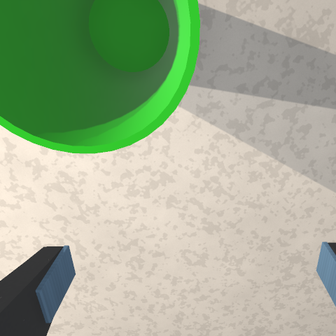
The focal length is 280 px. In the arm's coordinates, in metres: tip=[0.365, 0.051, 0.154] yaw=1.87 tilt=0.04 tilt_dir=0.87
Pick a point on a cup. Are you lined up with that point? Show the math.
Cup: at (83, 68)
Going straight down, the gripper lands at: (190, 124)
Gap right in the image ≈ -0.062 m
Gap up in the image ≈ 0.047 m
Image right, in the arm's axes = (cos(yaw), sin(yaw)) = (cos(1.87), sin(1.87)) = (-0.295, 0.956)
Image up, in the arm's axes = (-sin(yaw), cos(yaw)) = (-0.956, -0.295)
Move = gap right × image right + gap up × image up = -0.062 × (-0.295, 0.956) + 0.047 × (-0.956, -0.295) = (-0.027, -0.073) m
Goal = tip + move = (0.365, 0.051) + (-0.027, -0.073) = (0.338, -0.022) m
Length of the move = √((-0.027)² + (-0.073)²) = 0.078 m
Lined up (within 0.02 m)? 0.078 ≥ 0.02, so no
